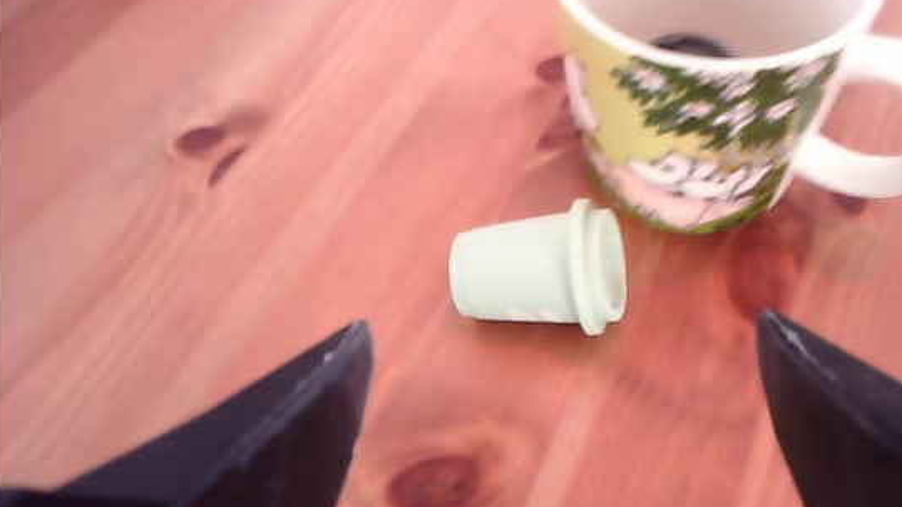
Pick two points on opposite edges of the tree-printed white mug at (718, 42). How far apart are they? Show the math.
True size ≈ 7.6 cm
Edge pixels: (568, 72), (877, 11)
Size in the image = √((877 - 568)² + (72 - 11)²) = 315 px
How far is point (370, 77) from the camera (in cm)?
28.1
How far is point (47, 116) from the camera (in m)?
0.279
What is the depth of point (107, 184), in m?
0.257
